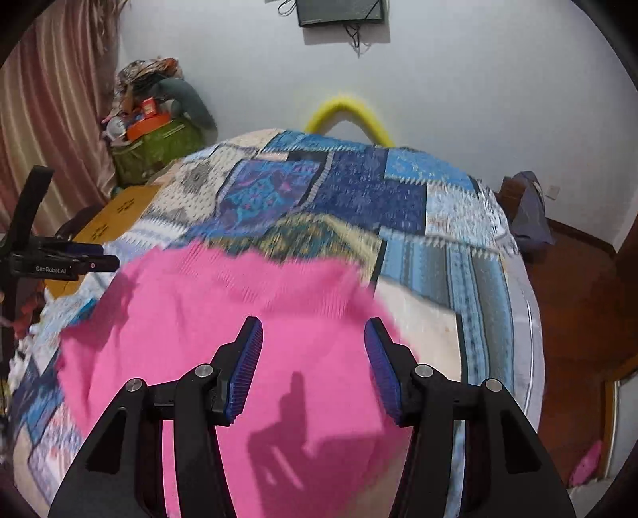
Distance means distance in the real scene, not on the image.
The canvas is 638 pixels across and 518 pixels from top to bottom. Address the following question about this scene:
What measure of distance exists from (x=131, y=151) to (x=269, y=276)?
1.539 m

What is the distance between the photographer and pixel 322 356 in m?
0.187

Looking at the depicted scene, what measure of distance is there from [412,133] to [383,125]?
0.154 meters

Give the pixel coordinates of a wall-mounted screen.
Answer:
(339, 12)

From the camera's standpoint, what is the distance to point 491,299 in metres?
0.227

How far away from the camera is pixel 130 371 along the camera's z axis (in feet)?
0.568

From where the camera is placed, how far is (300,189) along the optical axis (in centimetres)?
45.5

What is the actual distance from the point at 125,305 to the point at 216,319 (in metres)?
0.125

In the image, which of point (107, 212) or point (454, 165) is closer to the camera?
point (107, 212)

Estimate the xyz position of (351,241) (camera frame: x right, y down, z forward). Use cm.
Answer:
(4.5, -2.6, 27.8)

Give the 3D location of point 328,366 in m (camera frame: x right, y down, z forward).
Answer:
(0.013, 0.080, 0.180)

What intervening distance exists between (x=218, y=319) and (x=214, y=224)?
0.852 feet

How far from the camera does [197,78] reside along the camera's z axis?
1.092 meters

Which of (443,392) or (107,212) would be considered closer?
(443,392)

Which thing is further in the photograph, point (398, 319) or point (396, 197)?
point (396, 197)

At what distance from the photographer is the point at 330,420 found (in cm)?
14.9

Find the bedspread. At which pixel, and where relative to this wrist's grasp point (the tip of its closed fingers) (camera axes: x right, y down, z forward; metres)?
(398, 199), offset (0.150, -0.151, 0.273)

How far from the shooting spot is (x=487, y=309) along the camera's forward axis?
0.712 feet

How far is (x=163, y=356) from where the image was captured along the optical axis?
7.10 inches
